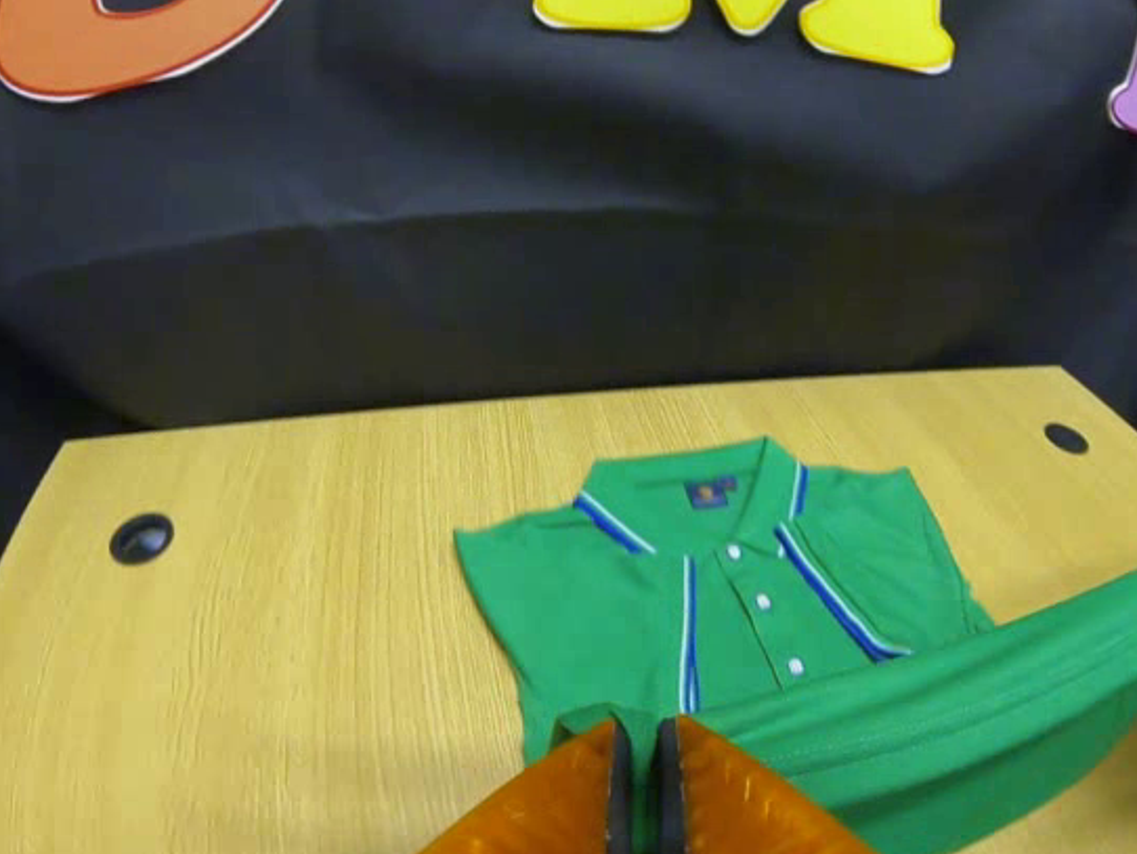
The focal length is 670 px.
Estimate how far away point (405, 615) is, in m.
0.366
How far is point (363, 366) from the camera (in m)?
0.501
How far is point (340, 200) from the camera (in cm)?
40.6
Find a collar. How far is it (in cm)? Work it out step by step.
Position in the image: (634, 487)
Endpoints: (577, 495), (798, 495)
Apparent span = 798 - 577 = 221 px
Physical span ≈ 15.6 cm
Distance from the camera = focal length × physical span / apparent span = 670 × 15.6 / 221 = 47.3 cm
